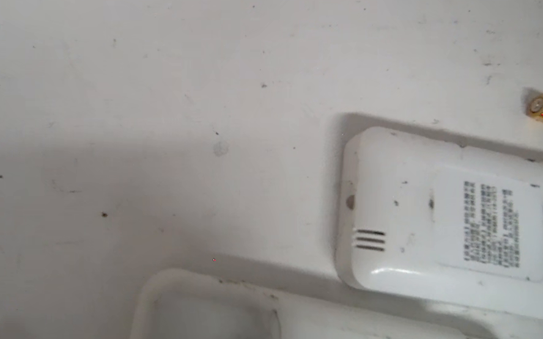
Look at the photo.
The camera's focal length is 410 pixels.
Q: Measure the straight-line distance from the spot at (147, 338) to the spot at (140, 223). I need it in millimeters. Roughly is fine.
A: 34
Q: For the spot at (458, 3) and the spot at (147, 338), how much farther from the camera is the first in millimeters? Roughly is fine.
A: 77
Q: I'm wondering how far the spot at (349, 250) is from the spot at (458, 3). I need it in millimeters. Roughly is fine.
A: 119
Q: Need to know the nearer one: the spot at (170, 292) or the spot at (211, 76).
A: spot at (170, 292)
